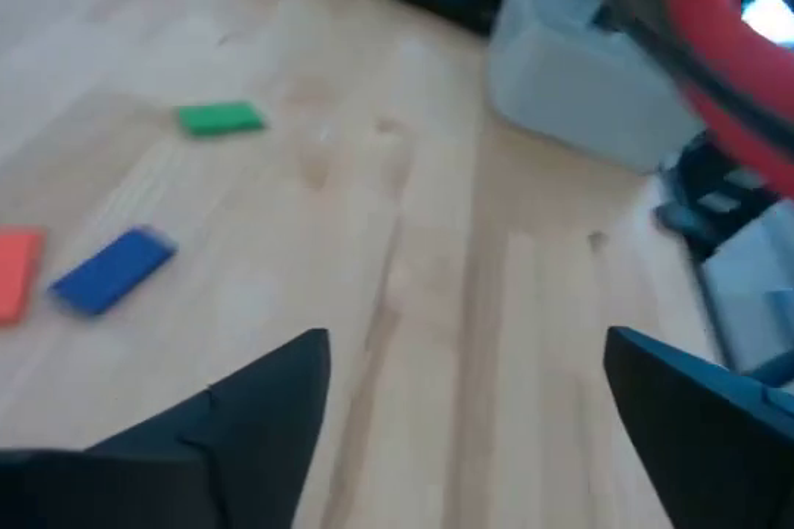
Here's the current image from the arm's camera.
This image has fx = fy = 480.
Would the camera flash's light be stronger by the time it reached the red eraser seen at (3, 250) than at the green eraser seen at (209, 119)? yes
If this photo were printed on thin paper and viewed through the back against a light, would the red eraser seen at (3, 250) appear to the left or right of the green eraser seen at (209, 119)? right
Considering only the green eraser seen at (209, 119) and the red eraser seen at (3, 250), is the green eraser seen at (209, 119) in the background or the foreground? the background
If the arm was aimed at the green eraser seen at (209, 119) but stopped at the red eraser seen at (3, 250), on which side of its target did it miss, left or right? left
